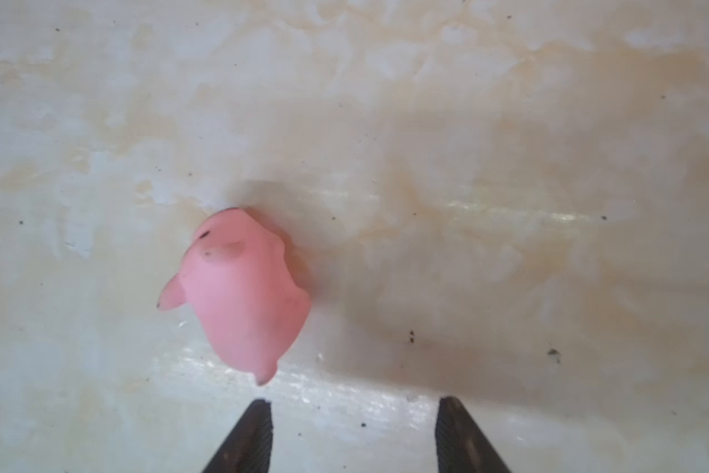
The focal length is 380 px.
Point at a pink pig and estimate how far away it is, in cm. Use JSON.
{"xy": [241, 291], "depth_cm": 10.6}
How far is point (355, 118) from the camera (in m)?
0.13
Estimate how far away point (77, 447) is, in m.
0.15
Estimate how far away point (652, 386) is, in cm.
11.7
